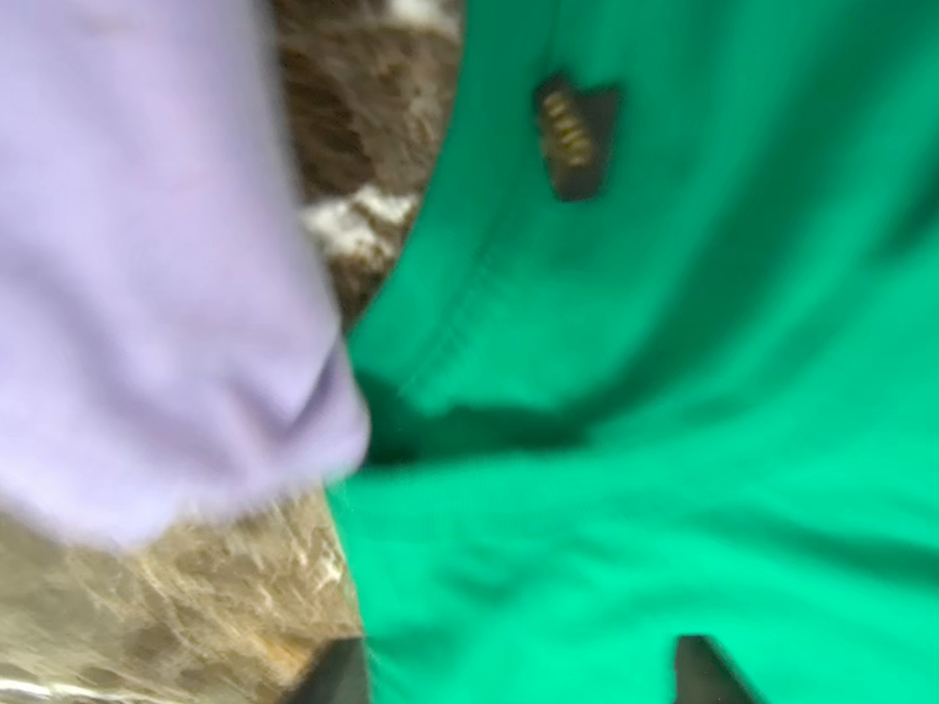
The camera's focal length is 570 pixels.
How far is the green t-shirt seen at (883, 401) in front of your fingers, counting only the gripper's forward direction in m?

0.035

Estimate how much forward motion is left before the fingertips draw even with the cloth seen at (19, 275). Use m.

0.015

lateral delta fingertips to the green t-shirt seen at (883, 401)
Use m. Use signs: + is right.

0.075

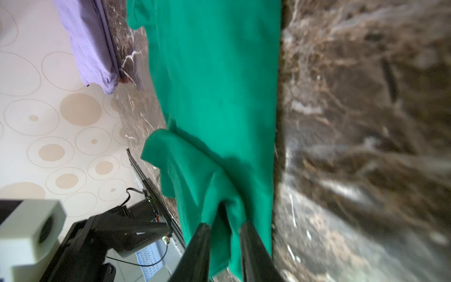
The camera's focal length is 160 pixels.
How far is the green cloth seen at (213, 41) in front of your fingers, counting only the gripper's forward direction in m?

0.046

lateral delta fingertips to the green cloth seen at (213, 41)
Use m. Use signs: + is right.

-0.007

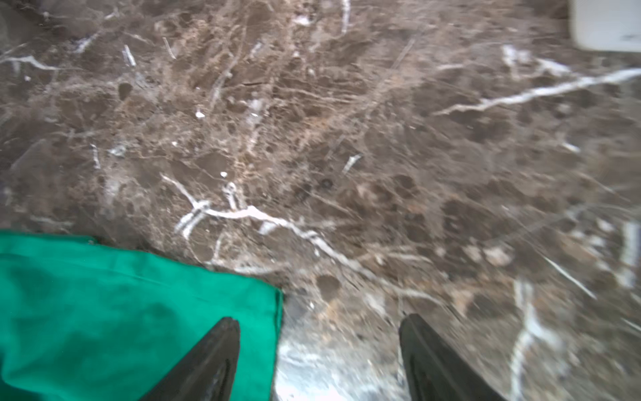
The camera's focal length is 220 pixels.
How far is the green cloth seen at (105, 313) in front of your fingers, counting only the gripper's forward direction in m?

0.042

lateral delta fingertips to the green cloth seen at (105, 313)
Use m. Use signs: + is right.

-0.149

